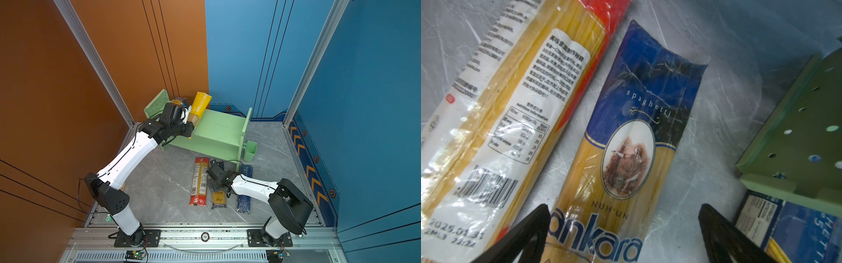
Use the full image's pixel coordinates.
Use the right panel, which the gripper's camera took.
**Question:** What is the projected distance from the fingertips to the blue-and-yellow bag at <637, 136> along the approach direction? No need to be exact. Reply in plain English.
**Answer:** Along where the gripper points, the separation between its tips and the blue-and-yellow bag at <637, 136> is 36 millimetres.

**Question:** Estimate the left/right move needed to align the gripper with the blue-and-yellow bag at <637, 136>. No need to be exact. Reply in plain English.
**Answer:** The side offset from the fingertips to the blue-and-yellow bag at <637, 136> works out to 10 millimetres right.

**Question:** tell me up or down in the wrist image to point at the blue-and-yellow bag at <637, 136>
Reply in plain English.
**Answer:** For pointing at the blue-and-yellow bag at <637, 136>, the required shift in the wrist image is up.

